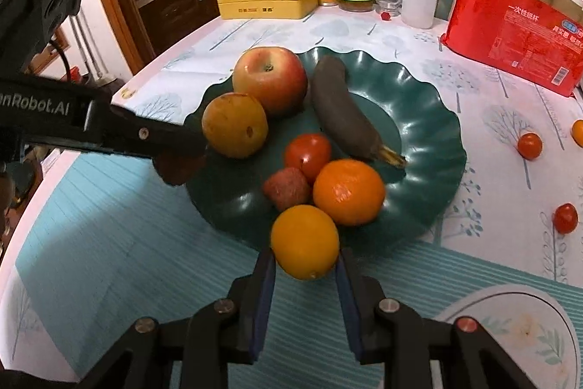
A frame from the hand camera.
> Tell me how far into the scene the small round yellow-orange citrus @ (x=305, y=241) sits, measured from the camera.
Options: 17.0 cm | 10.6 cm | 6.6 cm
10.6 cm
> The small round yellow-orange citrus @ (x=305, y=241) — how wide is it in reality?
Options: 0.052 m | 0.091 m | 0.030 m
0.030 m
